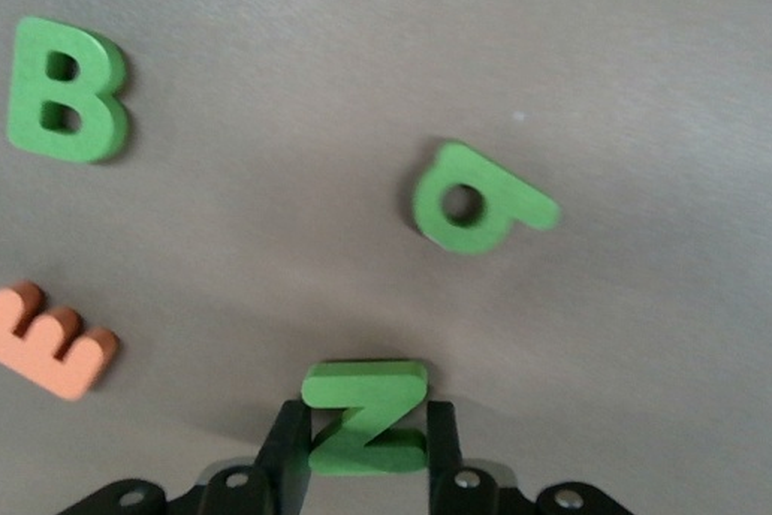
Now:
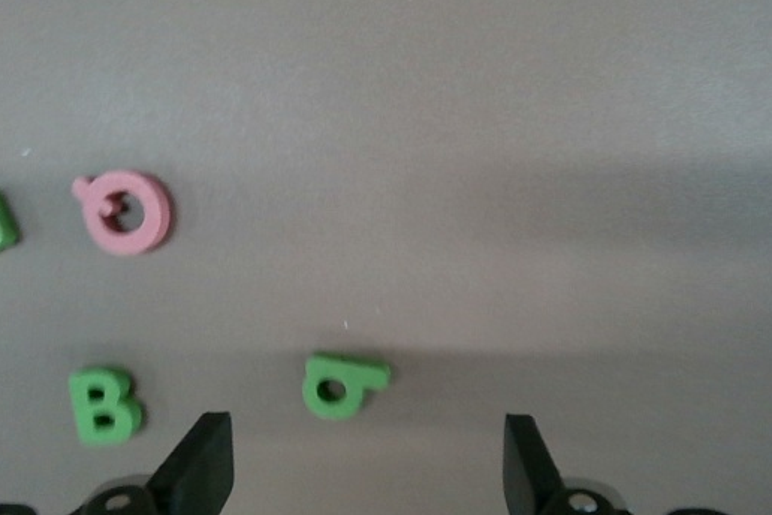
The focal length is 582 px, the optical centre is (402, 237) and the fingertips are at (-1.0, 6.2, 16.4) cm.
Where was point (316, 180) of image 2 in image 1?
out of view
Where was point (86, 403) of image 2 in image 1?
[38, 77]
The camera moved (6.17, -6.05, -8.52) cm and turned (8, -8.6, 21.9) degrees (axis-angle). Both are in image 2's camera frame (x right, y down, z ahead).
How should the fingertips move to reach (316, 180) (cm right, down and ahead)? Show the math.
Same point in image 1: out of view, so can't triangulate
Estimated depth ~ 22.3 cm
Right of the camera = (x - centre x) * depth / focal length = (316 - 402) * 22.3 / 582 = -3.3 cm
Down from the camera = (y - centre y) * depth / focal length = (180 - 237) * 22.3 / 582 = -2.2 cm
Offset = (right, down, depth) - fingertips = (-3.3, -2.2, 22.3) - (-1.0, 6.2, 16.4) = (-2.3, -8.4, 5.9) cm
Between the fingers? no
